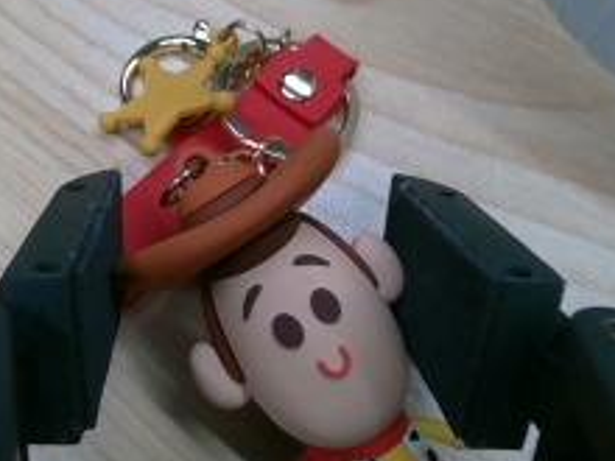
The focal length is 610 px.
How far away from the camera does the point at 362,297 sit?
0.082 m

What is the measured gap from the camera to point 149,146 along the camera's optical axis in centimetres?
11.6

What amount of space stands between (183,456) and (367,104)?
0.258 feet

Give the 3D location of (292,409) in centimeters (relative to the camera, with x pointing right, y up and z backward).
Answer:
(-0.2, -2.2, -7.8)

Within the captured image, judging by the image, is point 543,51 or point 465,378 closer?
point 465,378

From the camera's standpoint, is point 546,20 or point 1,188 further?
point 546,20

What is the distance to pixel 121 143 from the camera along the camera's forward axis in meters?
0.122

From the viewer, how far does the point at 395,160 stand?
0.126m

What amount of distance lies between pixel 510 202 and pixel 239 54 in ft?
0.200

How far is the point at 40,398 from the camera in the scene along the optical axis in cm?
7.2

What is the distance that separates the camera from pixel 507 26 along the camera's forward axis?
142mm

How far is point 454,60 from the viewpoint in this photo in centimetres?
13.8

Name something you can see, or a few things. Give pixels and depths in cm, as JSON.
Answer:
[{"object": "red strap", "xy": [286, 99], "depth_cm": 12.2}, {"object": "yellow star charm", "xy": [163, 104], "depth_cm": 11.8}, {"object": "small cowboy-figure keychain", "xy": [300, 328], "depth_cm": 7.7}]

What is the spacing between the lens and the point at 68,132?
12.2 cm

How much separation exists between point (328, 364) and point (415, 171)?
2.34 inches

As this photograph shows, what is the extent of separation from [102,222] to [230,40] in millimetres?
60

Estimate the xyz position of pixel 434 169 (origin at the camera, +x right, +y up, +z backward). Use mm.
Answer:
(25, 12, -126)

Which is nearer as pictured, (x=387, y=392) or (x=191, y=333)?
(x=387, y=392)
